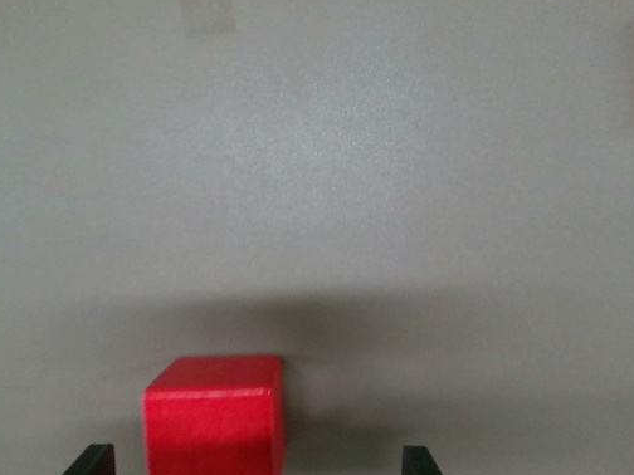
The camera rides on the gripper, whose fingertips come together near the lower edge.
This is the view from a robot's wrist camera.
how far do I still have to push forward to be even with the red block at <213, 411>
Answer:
~1.8 cm
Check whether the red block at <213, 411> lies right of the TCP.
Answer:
no
